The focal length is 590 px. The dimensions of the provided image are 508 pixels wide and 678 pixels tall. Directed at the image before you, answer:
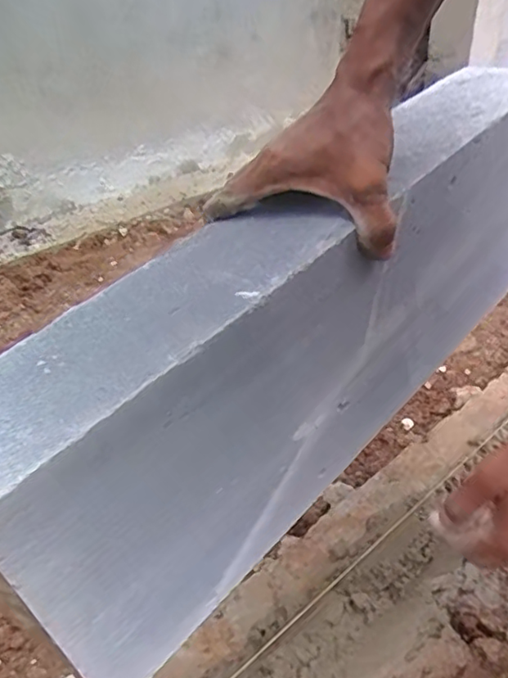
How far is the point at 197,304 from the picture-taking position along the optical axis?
0.340 m

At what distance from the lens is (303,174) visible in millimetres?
372

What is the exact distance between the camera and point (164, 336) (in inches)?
12.57

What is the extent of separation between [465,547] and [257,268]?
23.5cm

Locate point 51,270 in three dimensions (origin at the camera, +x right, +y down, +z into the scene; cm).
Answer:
(-46.3, -15.5, 134.9)

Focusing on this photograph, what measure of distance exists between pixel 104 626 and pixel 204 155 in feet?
5.443

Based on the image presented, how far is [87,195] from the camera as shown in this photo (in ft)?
5.340

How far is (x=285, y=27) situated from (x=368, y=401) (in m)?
1.690

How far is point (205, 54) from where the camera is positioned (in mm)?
1720

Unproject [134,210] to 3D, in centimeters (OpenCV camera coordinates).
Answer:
(-32.4, -34.9, 161.0)

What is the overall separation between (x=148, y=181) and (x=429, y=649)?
141.3cm

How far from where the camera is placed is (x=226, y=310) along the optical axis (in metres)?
0.327

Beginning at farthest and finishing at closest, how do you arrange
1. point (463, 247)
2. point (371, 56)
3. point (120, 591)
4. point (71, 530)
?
point (463, 247) > point (371, 56) > point (120, 591) > point (71, 530)

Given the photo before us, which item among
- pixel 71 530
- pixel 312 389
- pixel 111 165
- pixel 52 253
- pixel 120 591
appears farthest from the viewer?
pixel 111 165

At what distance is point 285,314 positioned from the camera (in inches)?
13.74

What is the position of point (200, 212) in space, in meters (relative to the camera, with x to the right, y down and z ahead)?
(-0.151, -0.353, 1.662)

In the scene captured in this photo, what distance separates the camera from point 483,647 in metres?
0.626

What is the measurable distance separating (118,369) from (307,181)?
0.169 meters

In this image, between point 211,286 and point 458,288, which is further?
point 458,288

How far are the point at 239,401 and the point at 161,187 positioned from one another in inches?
58.02

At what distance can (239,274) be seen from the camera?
354 millimetres

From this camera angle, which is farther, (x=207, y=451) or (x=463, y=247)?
(x=463, y=247)

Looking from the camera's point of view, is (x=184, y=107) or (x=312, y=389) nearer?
(x=312, y=389)
